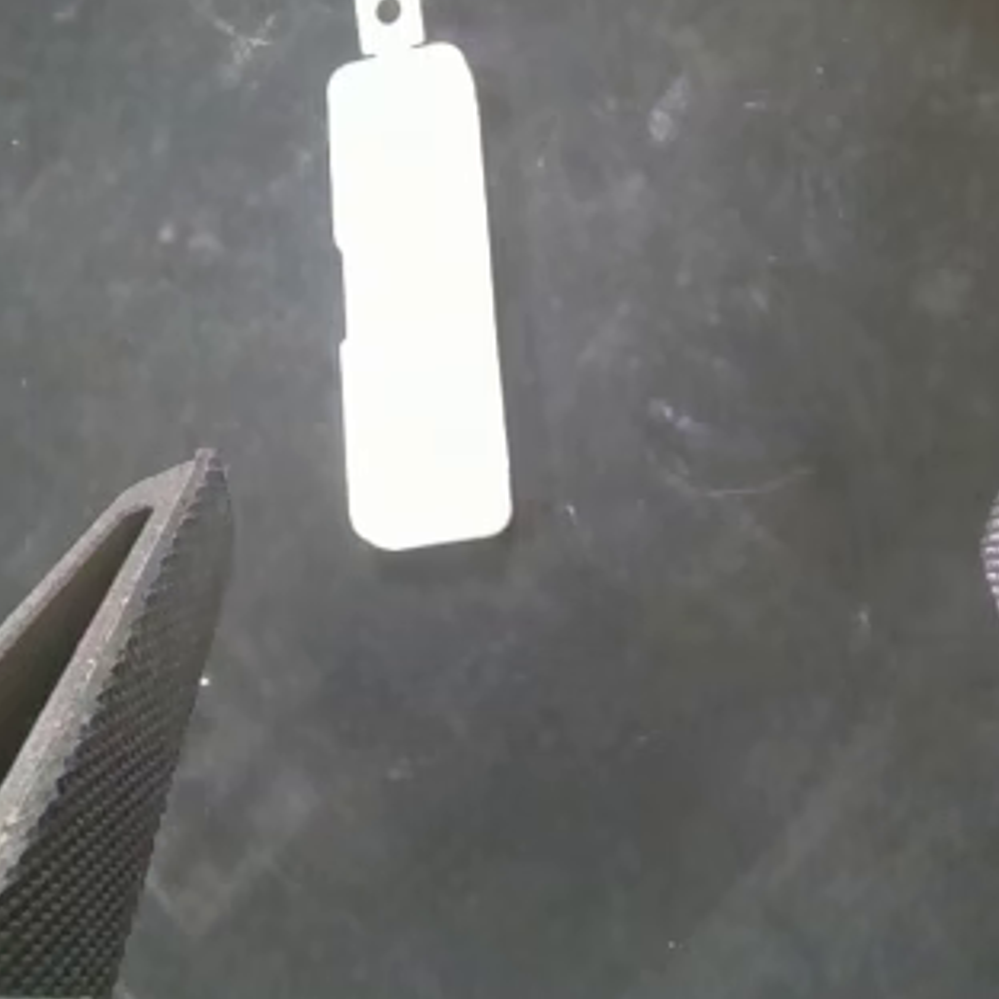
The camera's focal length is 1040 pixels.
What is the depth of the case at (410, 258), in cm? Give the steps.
Real size: about 3.8 cm
Opposite edges: (345, 262), (492, 254)
Size in the image = sqrt((492 - 345)^2 + (262 - 254)^2) = 147 px
Depth = focal length * real size / size in the image = 1040 * 3.8 / 147 = 26.9 cm
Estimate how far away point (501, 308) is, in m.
0.256
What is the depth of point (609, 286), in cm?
25.1
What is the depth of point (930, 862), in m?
0.213
